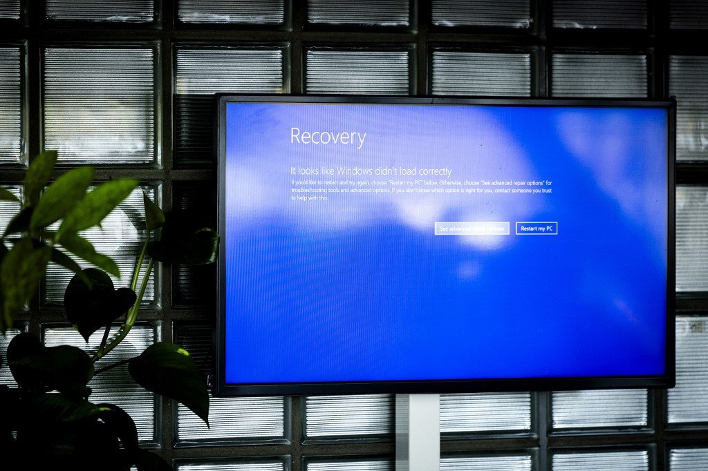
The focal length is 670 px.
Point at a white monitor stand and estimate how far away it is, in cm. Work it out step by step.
Location: (417, 432)
Endpoints: (417, 393), (417, 470)
Size in pixels = 470 - 393 = 77 px
Actual size ~ 12.8 cm
Depth = focal length * actual size / size in pixels = 670 * 12.8 / 77 = 111.4 cm
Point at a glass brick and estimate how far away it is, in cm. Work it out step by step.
Location: (218, 80)
Endpoints: (175, 132), (281, 47)
Size in pixels = sqrt((281 - 175)**2 + (132 - 47)**2) = 136 px
Actual size ~ 23.9 cm
Depth = focal length * actual size / size in pixels = 670 * 23.9 / 136 = 117.7 cm
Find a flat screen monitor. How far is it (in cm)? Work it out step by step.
Location: (443, 244)
Endpoints: (220, 247), (673, 244)
Size in pixels = sqrt((673 - 220)**2 + (247 - 244)**2) = 453 px
Actual size ~ 74.9 cm
Depth = focal length * actual size / size in pixels = 670 * 74.9 / 453 = 110.8 cm
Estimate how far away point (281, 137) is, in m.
1.091
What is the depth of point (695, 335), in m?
1.254
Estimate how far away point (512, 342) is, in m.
1.123
